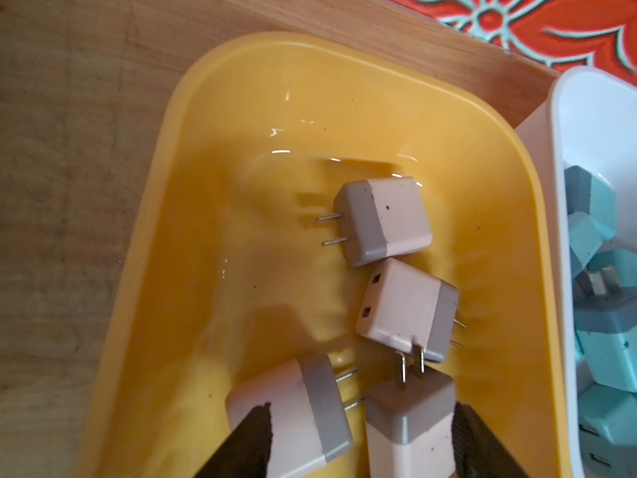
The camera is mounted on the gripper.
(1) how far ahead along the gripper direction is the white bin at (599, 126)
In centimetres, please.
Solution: 17.3 cm.
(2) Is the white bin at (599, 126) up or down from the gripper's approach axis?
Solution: Up.
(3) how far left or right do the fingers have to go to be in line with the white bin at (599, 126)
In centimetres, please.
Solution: 18.0 cm right.
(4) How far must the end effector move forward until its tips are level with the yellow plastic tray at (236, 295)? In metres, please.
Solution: 0.062 m.
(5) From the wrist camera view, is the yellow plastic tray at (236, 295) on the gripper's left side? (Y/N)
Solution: Y.
